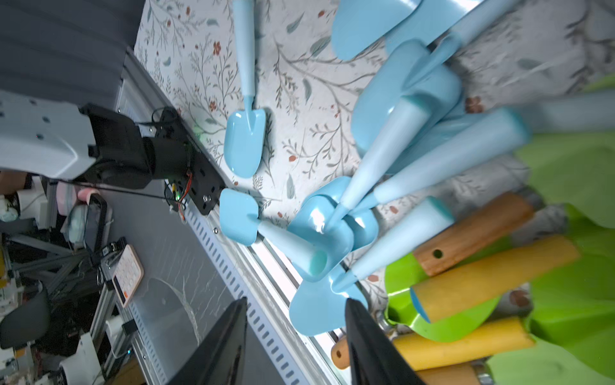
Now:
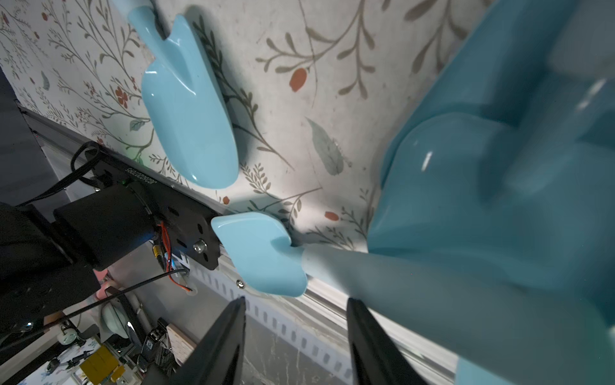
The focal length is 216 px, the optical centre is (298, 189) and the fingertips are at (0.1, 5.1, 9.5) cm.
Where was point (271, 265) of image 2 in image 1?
[241, 225]
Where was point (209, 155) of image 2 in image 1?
[243, 161]
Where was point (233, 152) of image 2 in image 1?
[255, 167]
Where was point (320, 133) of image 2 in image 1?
[290, 180]
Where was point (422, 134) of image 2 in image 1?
[317, 199]
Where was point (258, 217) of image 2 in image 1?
[249, 198]
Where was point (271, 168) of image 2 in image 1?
[265, 182]
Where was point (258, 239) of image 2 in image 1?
[242, 209]
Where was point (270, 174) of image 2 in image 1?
[264, 184]
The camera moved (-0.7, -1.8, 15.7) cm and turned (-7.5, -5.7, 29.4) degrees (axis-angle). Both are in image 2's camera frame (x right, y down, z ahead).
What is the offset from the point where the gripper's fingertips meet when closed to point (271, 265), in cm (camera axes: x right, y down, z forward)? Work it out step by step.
Same point in image 1: (241, 225)
Lens distortion: small
With the camera's turn undone = (241, 225) rotated by (7.5, 5.7, -29.4) degrees = (280, 214)
Disparity in y = 214 - 265 = -51 px
Pixels from centre = 214 - 189 = 25 px
Depth = (focal length · move down - pixels from centre · move ahead) / disparity = (216 · (-1.8) - 25 · 15.7) / (-51) = (-388.8 - 392.5) / (-51) = -781.3 / (-51) = 15.3 cm
Right of the camera ≈ -1.9 cm
Down from the camera ≈ 5.1 cm
From the fingertips = (right, down, depth) - fingertips = (-1.9, 5.1, 15.3) - (0.1, 5.1, 9.5) = (-2.0, 0.0, 5.8) cm
Would closing now pinch that exact spot? no
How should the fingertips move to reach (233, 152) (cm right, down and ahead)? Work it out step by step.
Same point in image 1: (255, 167)
Lens distortion: small, but non-square pixels can throw off triangulation
Depth by eye ≈ 12.0 cm
Right of the camera ≈ -3.6 cm
Down from the camera ≈ -1.9 cm
From the fingertips = (right, down, depth) - fingertips = (-3.6, -1.9, 12.0) - (0.1, 5.1, 9.5) = (-3.7, -7.0, 2.5) cm
Would closing now pinch that exact spot? no
